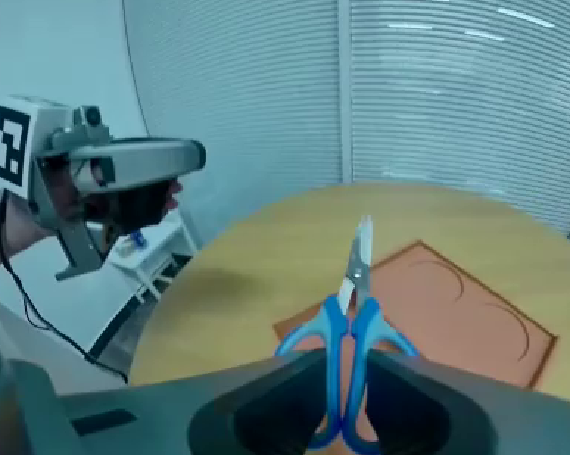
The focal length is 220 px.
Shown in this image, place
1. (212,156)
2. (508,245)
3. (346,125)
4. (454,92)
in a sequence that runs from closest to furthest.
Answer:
1. (508,245)
2. (454,92)
3. (346,125)
4. (212,156)

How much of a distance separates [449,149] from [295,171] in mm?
627

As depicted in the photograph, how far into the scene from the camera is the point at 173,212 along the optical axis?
139.1 cm

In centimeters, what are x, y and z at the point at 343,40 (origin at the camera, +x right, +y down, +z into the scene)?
(15.0, -62.1, 60.9)

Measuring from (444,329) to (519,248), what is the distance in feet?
1.267

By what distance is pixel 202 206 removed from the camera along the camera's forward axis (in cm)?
133.1

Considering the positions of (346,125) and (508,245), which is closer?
(508,245)

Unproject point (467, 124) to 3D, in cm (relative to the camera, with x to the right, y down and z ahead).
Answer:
(58.6, -37.4, 55.3)

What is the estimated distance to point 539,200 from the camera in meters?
0.512

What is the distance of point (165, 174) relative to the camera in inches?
6.62

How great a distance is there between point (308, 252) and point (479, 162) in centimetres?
71.1

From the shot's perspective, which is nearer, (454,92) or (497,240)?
(497,240)

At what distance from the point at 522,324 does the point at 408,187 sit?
1.939 feet

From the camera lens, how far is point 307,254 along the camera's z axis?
469 mm

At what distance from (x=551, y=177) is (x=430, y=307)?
0.894m

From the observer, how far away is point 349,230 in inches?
20.14

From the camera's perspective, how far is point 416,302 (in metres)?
0.227

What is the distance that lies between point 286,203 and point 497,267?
22.91 inches

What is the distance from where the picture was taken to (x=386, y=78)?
2.023ft

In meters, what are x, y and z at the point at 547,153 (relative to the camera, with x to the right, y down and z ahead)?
(0.902, -0.306, 0.428)

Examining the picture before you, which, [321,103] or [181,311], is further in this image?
[321,103]

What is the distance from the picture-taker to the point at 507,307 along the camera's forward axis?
173mm

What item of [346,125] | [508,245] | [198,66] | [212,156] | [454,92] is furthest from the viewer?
[212,156]
